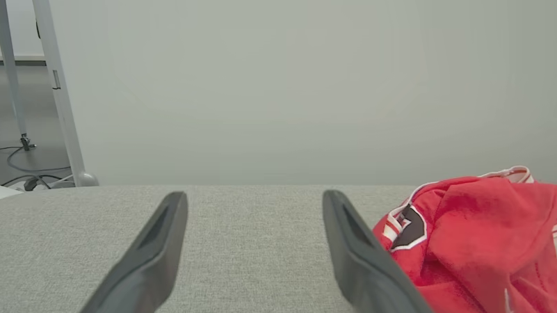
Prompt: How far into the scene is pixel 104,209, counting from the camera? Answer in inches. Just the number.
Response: 13.9

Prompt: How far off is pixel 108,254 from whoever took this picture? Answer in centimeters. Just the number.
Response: 28.6

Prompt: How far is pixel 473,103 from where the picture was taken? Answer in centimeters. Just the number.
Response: 63.3

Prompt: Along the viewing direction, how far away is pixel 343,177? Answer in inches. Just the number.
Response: 26.6

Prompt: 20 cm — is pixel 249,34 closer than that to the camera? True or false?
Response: False

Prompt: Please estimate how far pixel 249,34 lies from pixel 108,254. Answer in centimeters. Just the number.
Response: 40.6

